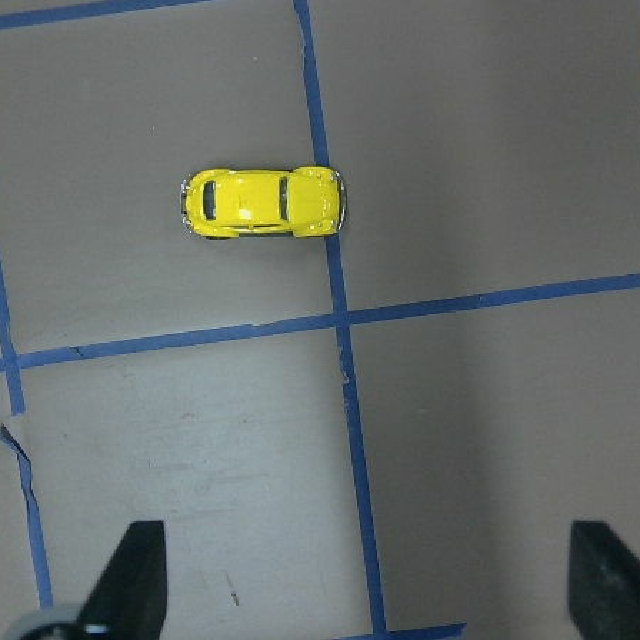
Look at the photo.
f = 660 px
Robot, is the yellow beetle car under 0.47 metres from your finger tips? Yep.
